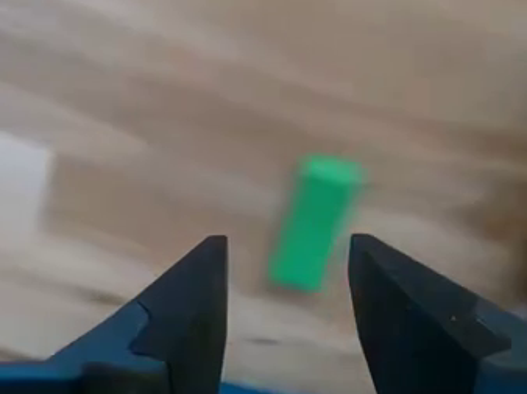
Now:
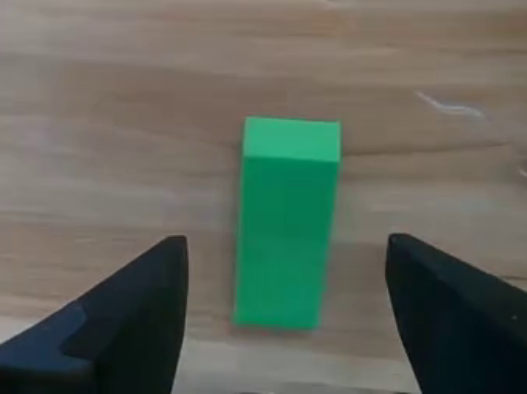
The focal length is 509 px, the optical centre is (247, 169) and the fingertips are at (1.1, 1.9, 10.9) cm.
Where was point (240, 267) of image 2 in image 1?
[279, 245]
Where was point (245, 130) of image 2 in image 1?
[303, 158]
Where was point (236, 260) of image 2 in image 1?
[276, 241]
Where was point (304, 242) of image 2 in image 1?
[324, 231]
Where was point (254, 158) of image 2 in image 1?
[303, 176]
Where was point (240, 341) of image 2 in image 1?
[268, 300]
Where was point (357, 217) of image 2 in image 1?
[355, 223]
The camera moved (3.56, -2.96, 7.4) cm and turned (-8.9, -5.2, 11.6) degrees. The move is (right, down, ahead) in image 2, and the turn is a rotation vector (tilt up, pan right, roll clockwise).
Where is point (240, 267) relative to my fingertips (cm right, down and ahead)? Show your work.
In image 1: (279, 245)
Lens distortion: small
With the camera's turn undone = (279, 245) rotated by (8.9, 5.2, -11.6) degrees = (332, 154)
Disparity in y = 154 - 267 = -113 px
Pixels from centre = 154 - 169 = -15 px
Depth = (focal length * move down - pixels from centre * move ahead) / disparity = (509 * (-2.96) - (-15) * 7.4) / (-113) = (-1506.64 - (-111)) / (-113) = -1395.64 / (-113) = 12.4 cm
Right of the camera = (x - centre x) * depth / focal length = (240 - 247) * 12.4 / 509 = -0.2 cm
Down from the camera = (y - centre y) * depth / focal length = (267 - 169) * 12.4 / 509 = 2.4 cm
Offset = (right, down, depth) - fingertips = (-0.2, 2.4, 12.4) - (1.1, 1.9, 10.9) = (-1.3, 0.5, 1.5) cm
Between the fingers? maybe
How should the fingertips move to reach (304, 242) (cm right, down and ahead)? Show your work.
In image 1: (324, 231)
Lens distortion: small
With the camera's turn undone = (324, 231) rotated by (8.9, 5.2, -11.6) degrees = (374, 131)
Disparity in y = 131 - 242 = -111 px
Pixels from centre = 131 - 169 = -38 px
Depth = (focal length * move down - pixels from centre * move ahead) / disparity = (509 * (-2.96) - (-38) * 7.4) / (-111) = (-1506.64 - (-281.2)) / (-111) = -1225.44 / (-111) = 11.0 cm
Right of the camera = (x - centre x) * depth / focal length = (304 - 247) * 11.0 / 509 = 1.2 cm
Down from the camera = (y - centre y) * depth / focal length = (242 - 169) * 11.0 / 509 = 1.6 cm
Offset = (right, down, depth) - fingertips = (1.2, 1.6, 11.0) - (1.1, 1.9, 10.9) = (0.1, -0.3, 0.1) cm
Between the fingers? yes
